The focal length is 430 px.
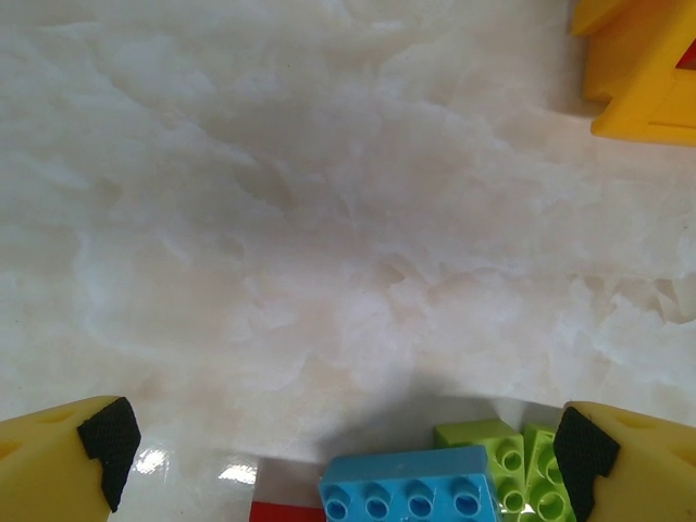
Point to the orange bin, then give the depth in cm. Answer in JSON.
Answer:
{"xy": [642, 76], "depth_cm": 15.0}

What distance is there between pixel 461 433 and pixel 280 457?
0.253 ft

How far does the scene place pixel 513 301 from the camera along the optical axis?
19.2 cm

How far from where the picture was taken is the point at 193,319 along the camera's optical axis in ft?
0.577

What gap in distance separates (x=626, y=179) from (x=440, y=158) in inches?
3.58

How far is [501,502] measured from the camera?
16.6 cm

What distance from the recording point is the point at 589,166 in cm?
19.6

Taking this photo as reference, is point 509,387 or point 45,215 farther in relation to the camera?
point 509,387

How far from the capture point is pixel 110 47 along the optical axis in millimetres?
172

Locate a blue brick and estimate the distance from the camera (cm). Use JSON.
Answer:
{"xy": [402, 489], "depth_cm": 15.3}

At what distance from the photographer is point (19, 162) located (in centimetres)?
16.8

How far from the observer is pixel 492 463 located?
170 millimetres

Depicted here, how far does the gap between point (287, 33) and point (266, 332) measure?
12.7cm

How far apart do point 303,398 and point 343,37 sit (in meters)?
0.155

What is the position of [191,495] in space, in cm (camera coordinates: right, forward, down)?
(-6.2, 17.6, 9.6)

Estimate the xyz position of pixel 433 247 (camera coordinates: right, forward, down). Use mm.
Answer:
(41, 188, -8)

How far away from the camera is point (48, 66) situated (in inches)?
6.66
